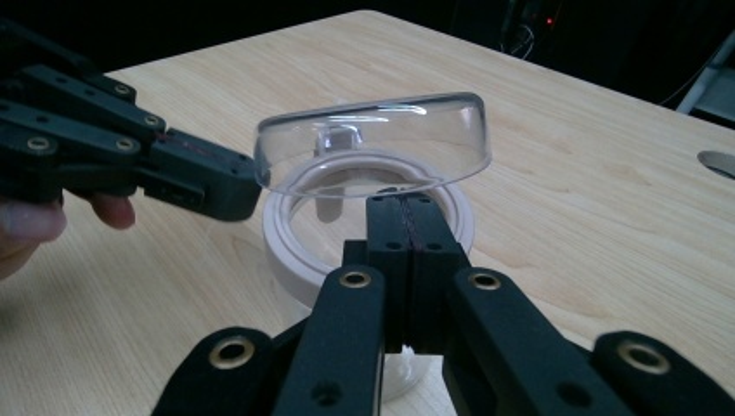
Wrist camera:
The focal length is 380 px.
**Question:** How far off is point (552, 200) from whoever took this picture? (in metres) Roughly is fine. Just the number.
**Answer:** 0.29

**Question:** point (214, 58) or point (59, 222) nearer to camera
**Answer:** point (59, 222)

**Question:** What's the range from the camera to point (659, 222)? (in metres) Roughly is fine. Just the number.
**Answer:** 0.28

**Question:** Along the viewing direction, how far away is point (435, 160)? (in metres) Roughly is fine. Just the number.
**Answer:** 0.11

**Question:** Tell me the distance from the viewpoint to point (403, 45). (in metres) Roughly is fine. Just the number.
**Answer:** 0.52

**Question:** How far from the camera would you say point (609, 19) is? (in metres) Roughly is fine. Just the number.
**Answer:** 1.37

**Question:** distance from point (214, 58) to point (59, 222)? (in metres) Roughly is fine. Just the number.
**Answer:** 0.40

